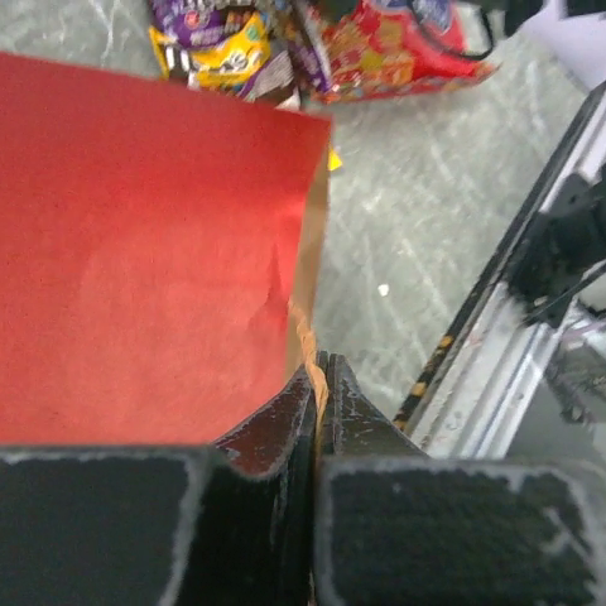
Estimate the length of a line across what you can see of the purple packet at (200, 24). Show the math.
Real span ≈ 7.3 cm
Endpoints: (155, 24), (243, 24)
Span in the image = 243 − 155 = 88 px
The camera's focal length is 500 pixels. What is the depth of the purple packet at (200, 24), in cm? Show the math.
Distance from the camera = focal length × real span ÷ span in the image = 500 × 7.3 ÷ 88 = 41.5 cm
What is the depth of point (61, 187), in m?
0.190
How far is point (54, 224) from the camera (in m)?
0.185
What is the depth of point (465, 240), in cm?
50.2
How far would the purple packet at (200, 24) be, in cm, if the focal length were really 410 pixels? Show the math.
Distance from the camera = focal length × real span ÷ span in the image = 410 × 7.3 ÷ 88 = 34.0 cm
